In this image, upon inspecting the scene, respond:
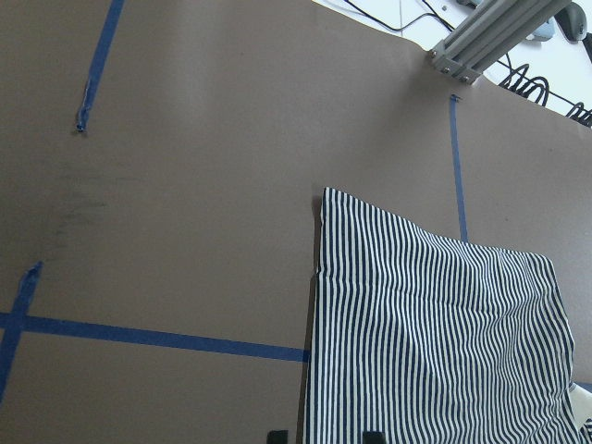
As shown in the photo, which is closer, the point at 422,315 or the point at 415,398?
the point at 415,398

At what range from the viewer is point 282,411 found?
1.096 feet

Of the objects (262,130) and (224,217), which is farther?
(262,130)

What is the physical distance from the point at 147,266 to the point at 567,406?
1.489ft

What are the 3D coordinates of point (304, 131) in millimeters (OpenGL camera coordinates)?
(8, 94, -437)

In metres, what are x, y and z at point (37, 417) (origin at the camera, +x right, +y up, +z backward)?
(-0.163, -0.121, -0.268)

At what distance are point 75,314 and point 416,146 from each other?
38.8 centimetres

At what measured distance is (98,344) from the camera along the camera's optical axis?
0.296 meters

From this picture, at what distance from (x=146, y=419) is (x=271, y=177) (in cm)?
22.3

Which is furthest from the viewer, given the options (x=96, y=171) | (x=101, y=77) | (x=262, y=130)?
(x=262, y=130)

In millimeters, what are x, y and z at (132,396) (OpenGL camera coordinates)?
(-112, -118, -294)

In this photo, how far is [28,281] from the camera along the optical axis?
0.954ft

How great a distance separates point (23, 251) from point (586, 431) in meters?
0.563

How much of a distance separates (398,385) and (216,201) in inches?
8.94

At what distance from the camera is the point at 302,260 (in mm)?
387

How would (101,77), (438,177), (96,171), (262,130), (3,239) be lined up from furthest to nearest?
(438,177) > (262,130) > (101,77) > (96,171) > (3,239)

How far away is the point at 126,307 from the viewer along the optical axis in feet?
1.022

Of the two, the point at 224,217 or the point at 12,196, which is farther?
the point at 224,217

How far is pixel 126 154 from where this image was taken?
35.0 cm

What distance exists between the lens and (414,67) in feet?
1.794

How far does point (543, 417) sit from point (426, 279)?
188 mm

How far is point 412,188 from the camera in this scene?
1.558 ft

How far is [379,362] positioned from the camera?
38.1 centimetres
